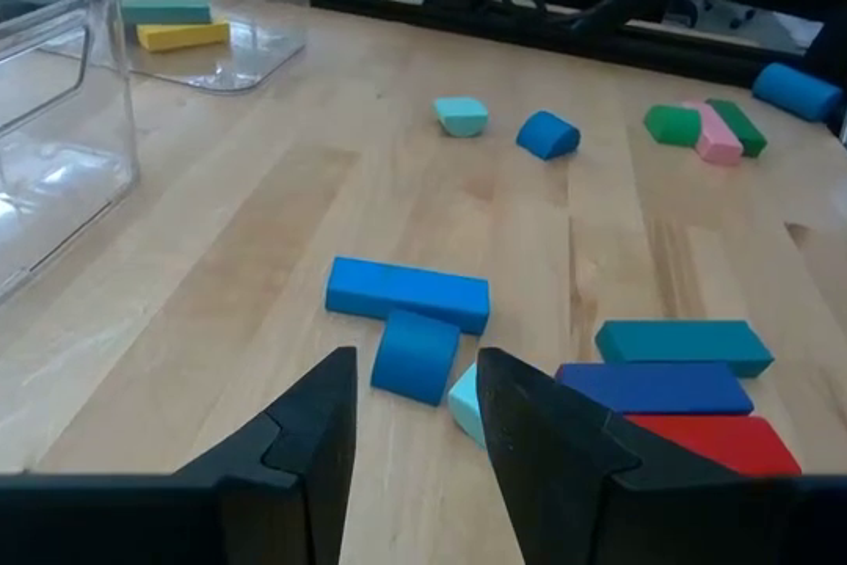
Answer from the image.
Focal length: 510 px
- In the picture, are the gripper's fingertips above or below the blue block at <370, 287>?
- Below
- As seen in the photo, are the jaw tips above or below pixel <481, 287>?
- Below
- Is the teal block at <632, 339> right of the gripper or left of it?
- Right
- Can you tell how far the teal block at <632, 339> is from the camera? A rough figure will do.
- 223 mm
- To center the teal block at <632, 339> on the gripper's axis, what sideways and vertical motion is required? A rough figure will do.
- 107 mm to the right, then 42 mm down
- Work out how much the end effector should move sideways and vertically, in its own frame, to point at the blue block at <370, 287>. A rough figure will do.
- 8 mm to the left, then 24 mm down
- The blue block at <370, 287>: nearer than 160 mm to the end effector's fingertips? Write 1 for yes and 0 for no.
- 1
